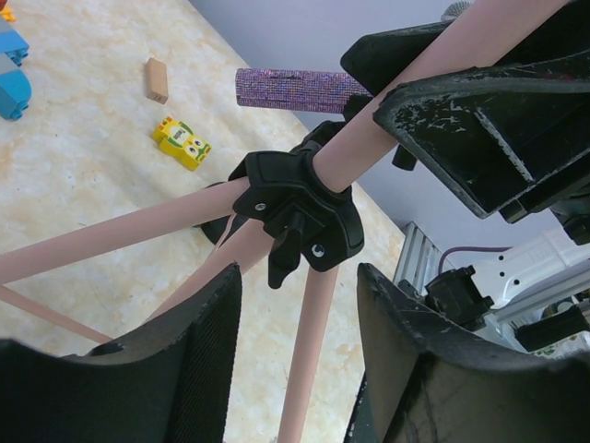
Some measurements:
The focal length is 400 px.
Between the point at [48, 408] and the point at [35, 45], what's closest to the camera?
point at [48, 408]
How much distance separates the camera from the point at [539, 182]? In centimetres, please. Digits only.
15.4
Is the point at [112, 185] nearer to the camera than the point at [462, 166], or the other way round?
point at [462, 166]
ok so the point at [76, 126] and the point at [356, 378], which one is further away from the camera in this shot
point at [356, 378]
